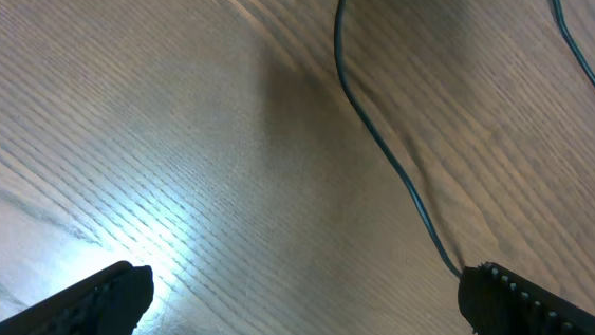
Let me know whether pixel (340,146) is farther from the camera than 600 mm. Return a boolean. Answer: False
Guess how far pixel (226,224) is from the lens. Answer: Relative to the camera, pixel (226,224) sits at a depth of 254 mm.
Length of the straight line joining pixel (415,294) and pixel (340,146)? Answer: Taking depth into account, pixel (415,294) and pixel (340,146) are 139 mm apart.
